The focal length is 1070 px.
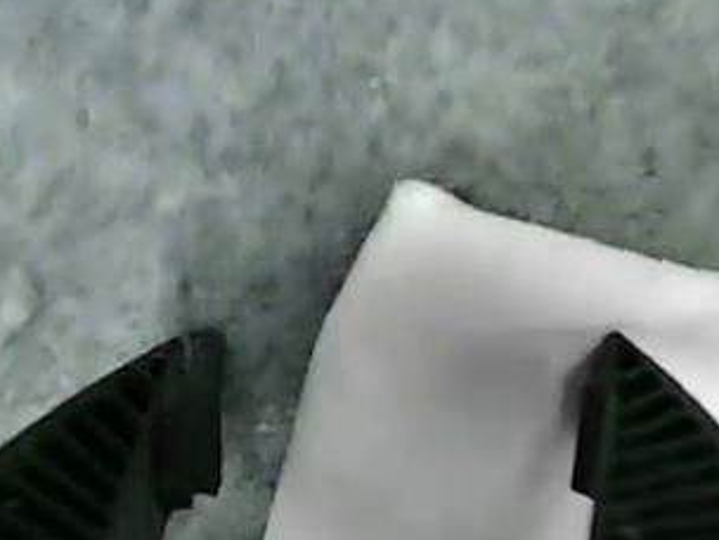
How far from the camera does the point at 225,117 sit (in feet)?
0.345

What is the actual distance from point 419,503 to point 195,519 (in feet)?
0.086

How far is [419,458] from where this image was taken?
124mm

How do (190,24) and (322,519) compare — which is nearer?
(190,24)

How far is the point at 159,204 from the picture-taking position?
0.356 feet

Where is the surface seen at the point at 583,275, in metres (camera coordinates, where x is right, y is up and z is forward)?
(0.023, 0.000, 0.117)

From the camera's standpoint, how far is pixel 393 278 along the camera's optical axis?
11.5cm

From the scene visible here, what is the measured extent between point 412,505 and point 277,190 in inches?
1.61

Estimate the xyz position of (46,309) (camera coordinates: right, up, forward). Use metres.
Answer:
(-0.033, -0.004, 0.112)

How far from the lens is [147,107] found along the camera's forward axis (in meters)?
0.104

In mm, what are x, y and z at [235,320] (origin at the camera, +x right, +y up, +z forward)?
(-13, -5, 115)

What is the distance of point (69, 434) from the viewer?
105mm

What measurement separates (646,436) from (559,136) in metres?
0.030

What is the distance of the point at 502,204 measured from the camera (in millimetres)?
113

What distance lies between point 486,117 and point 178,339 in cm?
4.0

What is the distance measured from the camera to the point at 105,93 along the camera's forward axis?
0.103 m

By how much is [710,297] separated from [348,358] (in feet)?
0.128

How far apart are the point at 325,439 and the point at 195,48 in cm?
4.6

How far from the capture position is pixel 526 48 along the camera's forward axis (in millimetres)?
106
